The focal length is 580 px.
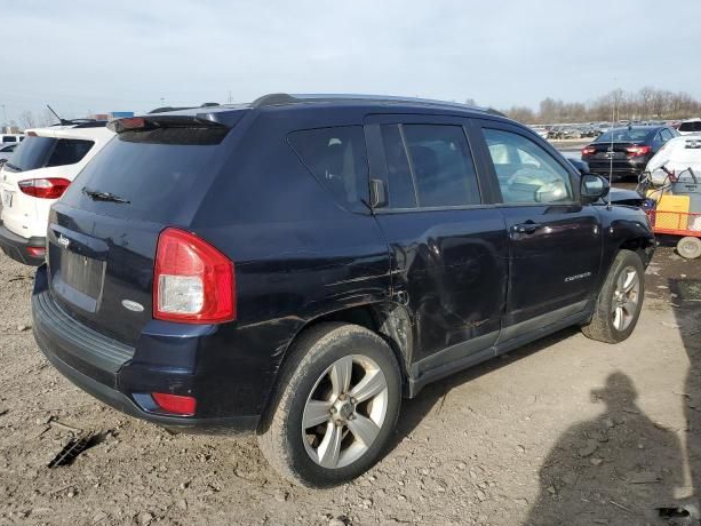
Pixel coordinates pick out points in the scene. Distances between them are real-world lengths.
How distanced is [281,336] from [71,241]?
1203 mm

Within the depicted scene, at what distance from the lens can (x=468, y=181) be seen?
11.4 feet

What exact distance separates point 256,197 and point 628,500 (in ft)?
7.52

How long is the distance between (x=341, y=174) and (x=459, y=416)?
5.74ft

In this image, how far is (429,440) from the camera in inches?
131

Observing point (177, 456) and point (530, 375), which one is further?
point (530, 375)

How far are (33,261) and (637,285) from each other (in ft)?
18.0

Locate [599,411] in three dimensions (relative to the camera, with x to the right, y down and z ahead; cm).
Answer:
(160, 95, 369)

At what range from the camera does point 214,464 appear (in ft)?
10.1

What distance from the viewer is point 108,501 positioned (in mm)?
2759

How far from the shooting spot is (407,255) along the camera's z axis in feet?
9.65

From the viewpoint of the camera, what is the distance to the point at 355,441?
9.81ft

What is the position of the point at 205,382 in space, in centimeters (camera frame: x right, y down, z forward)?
(-59, 49, 234)

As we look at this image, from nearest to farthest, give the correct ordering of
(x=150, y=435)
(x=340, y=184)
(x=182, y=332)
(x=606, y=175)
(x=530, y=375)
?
(x=182, y=332)
(x=340, y=184)
(x=150, y=435)
(x=530, y=375)
(x=606, y=175)

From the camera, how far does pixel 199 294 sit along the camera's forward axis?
231cm

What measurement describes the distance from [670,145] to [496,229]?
715 cm

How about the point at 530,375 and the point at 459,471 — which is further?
the point at 530,375

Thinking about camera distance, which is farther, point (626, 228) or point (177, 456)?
point (626, 228)

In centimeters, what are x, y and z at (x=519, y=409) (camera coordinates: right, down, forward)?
(109, 95, 370)

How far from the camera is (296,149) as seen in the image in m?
2.71

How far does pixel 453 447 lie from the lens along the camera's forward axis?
3270 mm

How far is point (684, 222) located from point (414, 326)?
20.7ft

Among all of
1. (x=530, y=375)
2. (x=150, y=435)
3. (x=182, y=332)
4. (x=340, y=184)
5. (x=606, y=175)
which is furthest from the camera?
(x=606, y=175)
